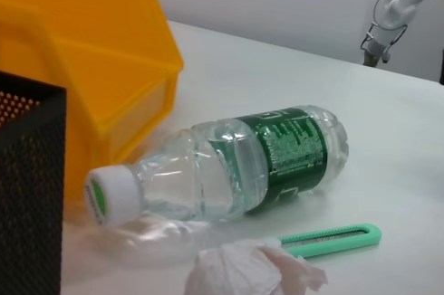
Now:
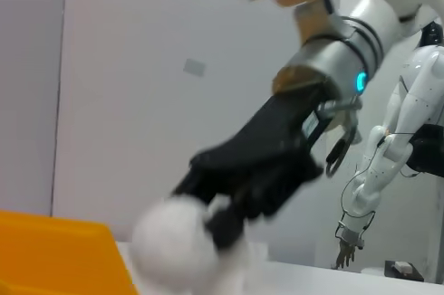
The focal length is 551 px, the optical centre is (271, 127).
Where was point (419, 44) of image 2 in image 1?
out of view
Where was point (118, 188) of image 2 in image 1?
out of view
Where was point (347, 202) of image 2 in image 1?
[379, 14]
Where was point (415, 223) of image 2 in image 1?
[443, 43]
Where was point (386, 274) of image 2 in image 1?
hidden
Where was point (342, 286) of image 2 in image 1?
[385, 84]
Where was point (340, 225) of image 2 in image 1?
[367, 37]
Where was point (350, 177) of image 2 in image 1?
out of view
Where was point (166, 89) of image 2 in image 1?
out of view
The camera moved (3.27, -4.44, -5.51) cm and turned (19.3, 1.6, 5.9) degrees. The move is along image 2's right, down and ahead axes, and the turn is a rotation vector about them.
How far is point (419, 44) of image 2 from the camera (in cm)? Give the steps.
Same point in image 1: out of view, so can't triangulate
Depth by eye ≈ 207.3 cm
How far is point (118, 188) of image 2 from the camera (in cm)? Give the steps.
Same point in image 1: out of view, so can't triangulate
Depth by eye ≈ 83.9 cm
